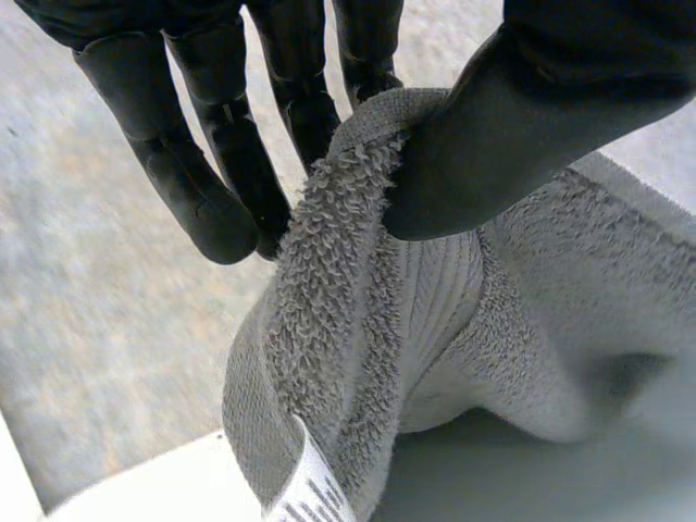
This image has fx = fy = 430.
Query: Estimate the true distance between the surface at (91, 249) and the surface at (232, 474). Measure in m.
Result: ~0.342 meters.
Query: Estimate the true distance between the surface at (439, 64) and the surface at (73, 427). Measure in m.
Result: ~0.764 meters.
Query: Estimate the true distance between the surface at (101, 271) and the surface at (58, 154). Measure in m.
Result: ~0.161 meters.
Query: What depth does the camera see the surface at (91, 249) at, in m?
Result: ~0.562 meters.
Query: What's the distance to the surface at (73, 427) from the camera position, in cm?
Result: ~55.5 centimeters.
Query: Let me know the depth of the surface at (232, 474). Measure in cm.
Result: ~47.3 centimeters.
